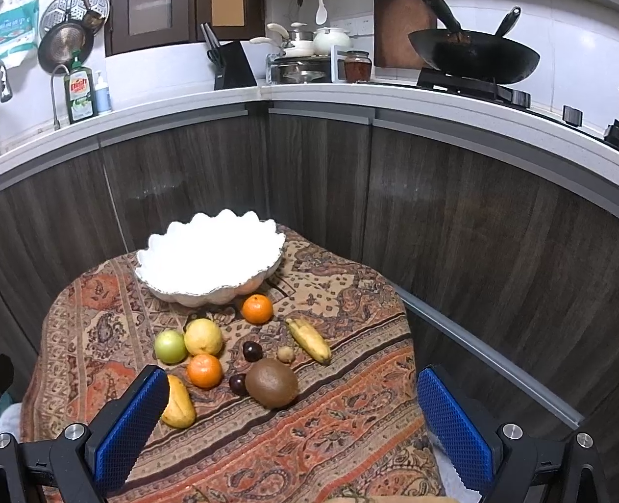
Say how far the surface at (140, 221) is from the surface at (50, 336). Use a full sentence.
Answer:
The surface at (50, 336) lies at a distance from the surface at (140, 221) of about 0.382 m.
Checking: how far is the surface at (333, 72) from my camera right now? Use a full sentence.
Answer:
The z-distance from the camera to the surface at (333, 72) is 0.998 m.
Hey, which is nearer the camera, the surface at (252, 55) or the surface at (377, 253)? Use a full sentence.
Answer:
Comparing the surface at (252, 55) with the surface at (377, 253), the nearer to the camera is the surface at (377, 253).
Depth to the surface at (298, 501), please. Use a full sentence.
Answer:
As far as I can tell, the surface at (298, 501) is 0.228 m from the camera.
What depth does the camera see the surface at (329, 163) at? Use a full sentence.
Answer:
The camera sees the surface at (329, 163) at a depth of 0.647 m.
Depth to the surface at (50, 336), please. Use a full sentence.
Answer:
Measured from the camera, the surface at (50, 336) is 0.388 m away.
Are the camera and the surface at (140, 221) more than 0.4 m apart?
Answer:
Yes.
